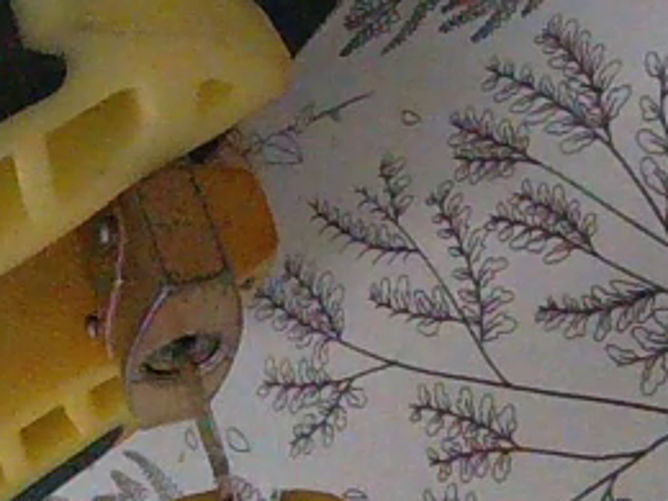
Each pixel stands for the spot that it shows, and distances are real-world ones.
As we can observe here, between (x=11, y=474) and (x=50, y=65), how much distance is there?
60 mm

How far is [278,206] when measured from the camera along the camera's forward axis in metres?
0.185

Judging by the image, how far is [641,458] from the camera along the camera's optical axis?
129 millimetres

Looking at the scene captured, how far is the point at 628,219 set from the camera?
0.444 feet

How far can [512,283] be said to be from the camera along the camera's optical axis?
0.146 meters

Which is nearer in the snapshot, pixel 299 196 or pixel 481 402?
pixel 481 402

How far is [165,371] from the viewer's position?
10.9 centimetres

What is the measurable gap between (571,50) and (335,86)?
0.048 m

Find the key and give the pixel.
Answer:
[217, 458]

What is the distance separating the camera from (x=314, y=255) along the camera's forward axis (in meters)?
0.175

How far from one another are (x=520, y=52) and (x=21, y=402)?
3.47 inches

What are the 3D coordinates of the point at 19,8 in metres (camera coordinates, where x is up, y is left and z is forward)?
(0.021, 0.027, 0.083)

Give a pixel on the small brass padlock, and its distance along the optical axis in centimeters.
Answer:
(183, 265), 9.9 centimeters

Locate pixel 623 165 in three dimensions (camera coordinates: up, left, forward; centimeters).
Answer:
(1.2, -3.8, 13.7)

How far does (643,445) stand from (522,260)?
0.030 m

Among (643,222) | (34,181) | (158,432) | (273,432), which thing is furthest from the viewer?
(158,432)

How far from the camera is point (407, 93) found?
0.547 ft

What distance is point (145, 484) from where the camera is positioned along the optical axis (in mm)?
197
